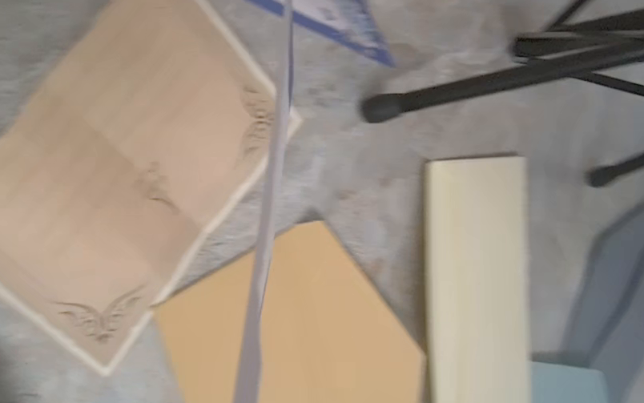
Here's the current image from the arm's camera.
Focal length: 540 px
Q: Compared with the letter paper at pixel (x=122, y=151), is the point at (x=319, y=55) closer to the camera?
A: No
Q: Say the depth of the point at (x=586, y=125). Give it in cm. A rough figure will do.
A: Around 58cm
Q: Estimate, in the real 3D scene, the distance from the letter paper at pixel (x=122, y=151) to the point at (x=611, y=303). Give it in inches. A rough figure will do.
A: Around 22in
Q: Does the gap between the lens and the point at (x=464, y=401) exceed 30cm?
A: Yes
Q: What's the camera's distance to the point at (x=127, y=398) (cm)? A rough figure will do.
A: Around 28cm
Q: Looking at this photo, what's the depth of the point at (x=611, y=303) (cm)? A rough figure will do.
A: Around 63cm
